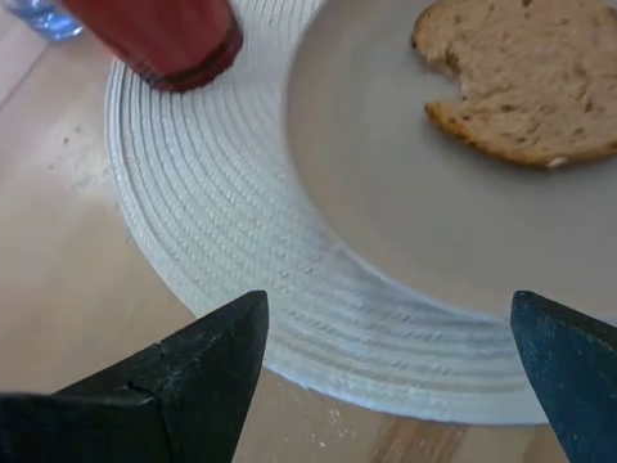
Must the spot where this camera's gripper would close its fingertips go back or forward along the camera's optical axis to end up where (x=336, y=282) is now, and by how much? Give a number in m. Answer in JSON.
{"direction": "forward", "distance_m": 0.044}

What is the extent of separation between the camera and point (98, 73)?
0.797 ft

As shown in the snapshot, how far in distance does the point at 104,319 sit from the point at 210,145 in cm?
8.7

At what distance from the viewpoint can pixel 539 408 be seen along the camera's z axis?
11.8 cm

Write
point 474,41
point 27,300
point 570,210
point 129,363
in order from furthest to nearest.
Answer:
point 27,300
point 474,41
point 570,210
point 129,363

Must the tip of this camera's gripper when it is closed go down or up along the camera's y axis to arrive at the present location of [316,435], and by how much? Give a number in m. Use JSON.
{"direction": "down", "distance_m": 0.047}

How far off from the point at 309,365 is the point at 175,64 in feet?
0.490

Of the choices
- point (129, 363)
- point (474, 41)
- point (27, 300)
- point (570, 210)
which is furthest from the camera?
point (27, 300)

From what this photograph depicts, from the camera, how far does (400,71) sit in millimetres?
175

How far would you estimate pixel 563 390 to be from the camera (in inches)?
3.10

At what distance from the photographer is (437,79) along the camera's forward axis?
0.168 metres

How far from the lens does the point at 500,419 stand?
0.394 feet

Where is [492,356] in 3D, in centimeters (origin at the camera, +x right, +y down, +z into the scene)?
(5.9, 4.0, 12.7)

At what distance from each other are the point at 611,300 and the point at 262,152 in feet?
0.478

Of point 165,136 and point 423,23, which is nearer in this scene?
point 423,23

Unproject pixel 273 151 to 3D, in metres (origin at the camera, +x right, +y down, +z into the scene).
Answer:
(-0.015, -0.036, 0.188)

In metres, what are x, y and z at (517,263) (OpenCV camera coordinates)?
(0.071, 0.011, 0.134)

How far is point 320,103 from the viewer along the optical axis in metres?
0.179

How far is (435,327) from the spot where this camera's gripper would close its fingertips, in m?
0.037

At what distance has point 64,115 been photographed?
23.8 centimetres

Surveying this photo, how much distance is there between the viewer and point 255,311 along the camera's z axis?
3.78 inches

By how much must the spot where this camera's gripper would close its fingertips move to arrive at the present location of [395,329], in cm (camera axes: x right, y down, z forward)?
(0.8, 1.3, 3.1)

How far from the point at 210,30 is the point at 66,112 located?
99mm

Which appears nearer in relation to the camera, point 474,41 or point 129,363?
point 129,363

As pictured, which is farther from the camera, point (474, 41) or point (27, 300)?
point (27, 300)

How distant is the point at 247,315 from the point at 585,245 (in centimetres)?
11.3

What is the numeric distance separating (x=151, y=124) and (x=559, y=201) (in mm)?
187
